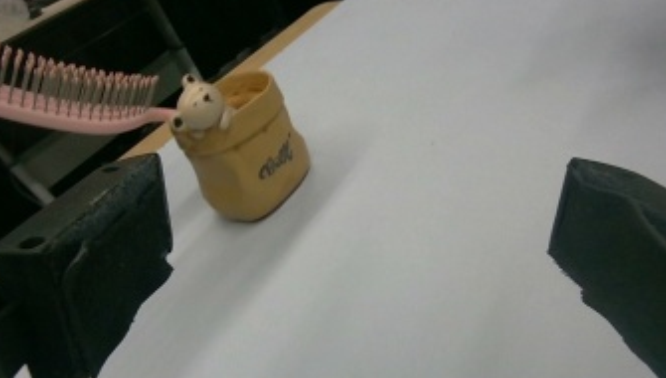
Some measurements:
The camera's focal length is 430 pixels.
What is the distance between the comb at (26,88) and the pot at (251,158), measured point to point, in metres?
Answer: 0.12 m
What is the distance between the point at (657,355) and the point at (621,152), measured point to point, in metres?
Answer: 0.21 m
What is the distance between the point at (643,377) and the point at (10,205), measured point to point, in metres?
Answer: 1.74 m
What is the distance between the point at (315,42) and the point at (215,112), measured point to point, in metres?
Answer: 0.32 m
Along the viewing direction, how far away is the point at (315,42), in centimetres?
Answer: 53 cm
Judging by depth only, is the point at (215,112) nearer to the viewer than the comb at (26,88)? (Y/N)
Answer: N
